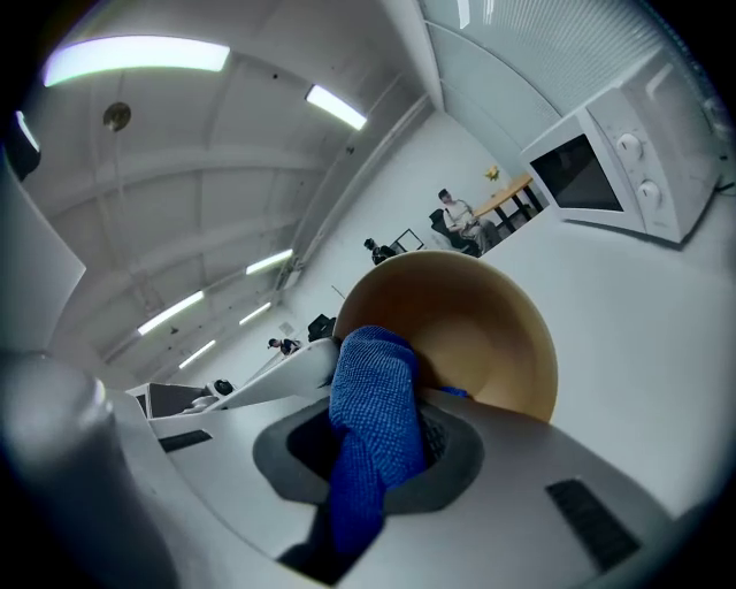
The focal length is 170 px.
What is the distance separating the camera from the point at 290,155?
234.0 centimetres

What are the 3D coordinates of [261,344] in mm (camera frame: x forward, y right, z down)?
(4901, -3548, 1549)

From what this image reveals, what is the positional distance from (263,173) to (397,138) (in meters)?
2.583

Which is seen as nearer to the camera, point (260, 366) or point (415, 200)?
point (415, 200)

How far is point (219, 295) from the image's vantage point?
3.472m

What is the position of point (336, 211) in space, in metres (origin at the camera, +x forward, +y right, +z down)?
(3.686, -0.833, -1.928)

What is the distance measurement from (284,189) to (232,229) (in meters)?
1.267

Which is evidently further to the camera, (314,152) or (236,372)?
(236,372)

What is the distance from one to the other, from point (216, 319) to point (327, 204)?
4.525 metres

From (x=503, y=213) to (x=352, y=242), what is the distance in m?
3.271

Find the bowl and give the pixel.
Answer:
(489, 329)

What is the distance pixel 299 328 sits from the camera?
5.749 meters

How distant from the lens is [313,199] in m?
3.267

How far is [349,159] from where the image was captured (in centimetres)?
295.3

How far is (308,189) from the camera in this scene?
336.3cm

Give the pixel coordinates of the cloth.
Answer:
(375, 419)

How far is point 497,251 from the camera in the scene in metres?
0.629

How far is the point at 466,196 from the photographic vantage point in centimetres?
271.0
